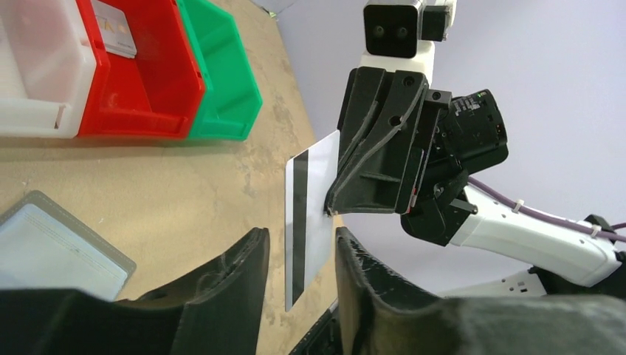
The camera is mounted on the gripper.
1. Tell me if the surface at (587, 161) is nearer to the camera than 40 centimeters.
No
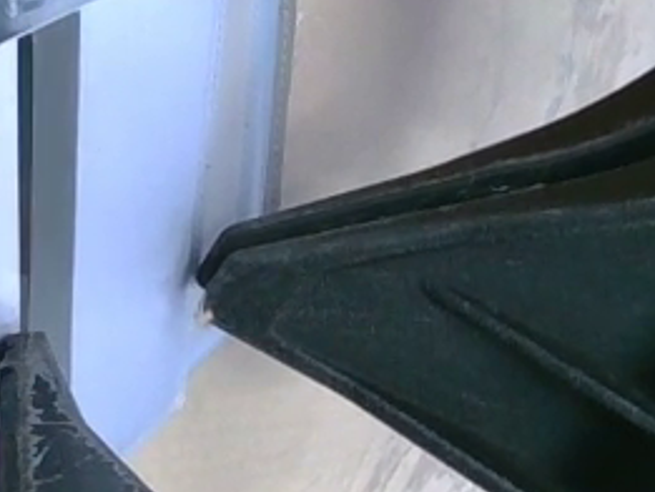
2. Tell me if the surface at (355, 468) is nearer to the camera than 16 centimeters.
No
